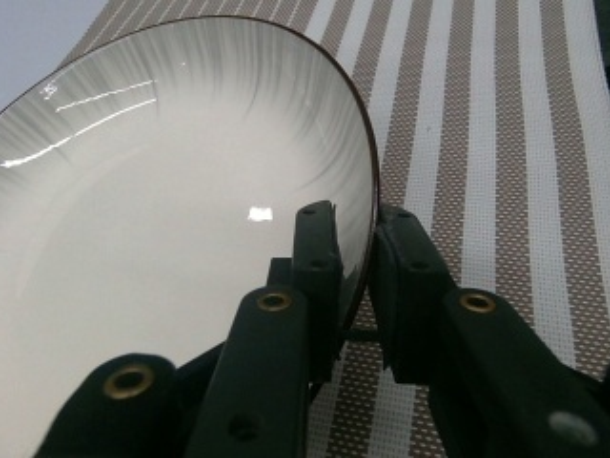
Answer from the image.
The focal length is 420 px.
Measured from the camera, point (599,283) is 5.2 in away.
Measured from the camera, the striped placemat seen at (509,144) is 6.5 in away.
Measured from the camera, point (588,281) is 5.2 in away.
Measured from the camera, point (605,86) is 7.0 in away.
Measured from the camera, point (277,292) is 2.8 in away.
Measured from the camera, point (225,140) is 6.6 in away.
